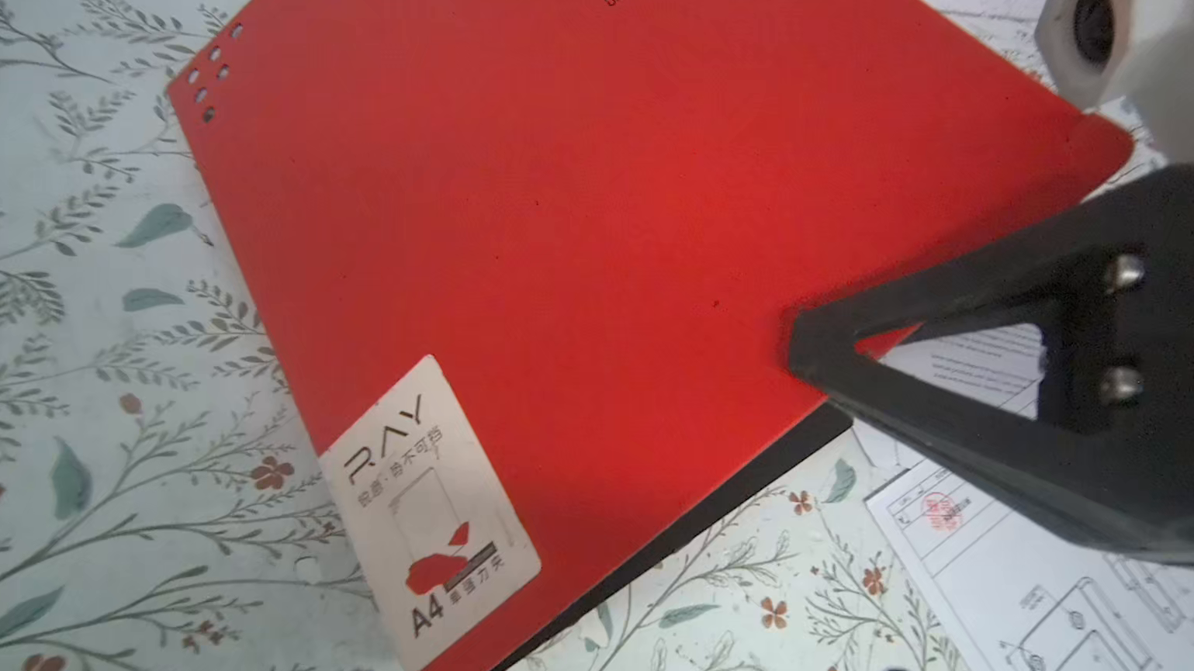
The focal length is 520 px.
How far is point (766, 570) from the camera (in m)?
0.249
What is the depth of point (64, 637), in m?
0.183
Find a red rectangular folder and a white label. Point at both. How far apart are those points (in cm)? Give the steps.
Red rectangular folder: pixel (547, 165), depth ≈ 17.8 cm
White label: pixel (443, 547), depth ≈ 16.6 cm
Gap in the image plane ≈ 12.2 cm
Depth gap = 17.8 - 16.6 = 1.2 cm
Total distance = √(gap in the image plane² + depth gap²) = √(12.2² + 1.2²) = 12.3 cm
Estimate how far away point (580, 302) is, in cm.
16.3
